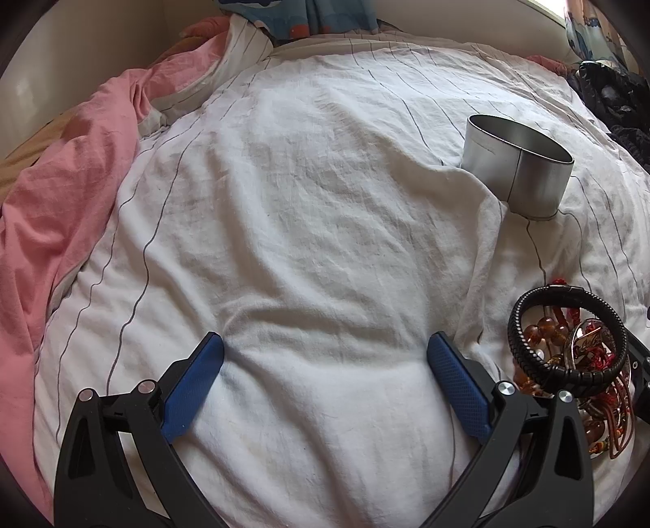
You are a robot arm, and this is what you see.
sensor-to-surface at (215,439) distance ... 3 inches
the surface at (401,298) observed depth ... 4 inches
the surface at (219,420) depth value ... 3 inches
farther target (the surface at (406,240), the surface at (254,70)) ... The surface at (254,70)
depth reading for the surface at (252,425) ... 3 inches
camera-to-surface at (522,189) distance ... 5 inches
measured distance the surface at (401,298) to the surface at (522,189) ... 5 inches
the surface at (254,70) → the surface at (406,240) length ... 24 inches
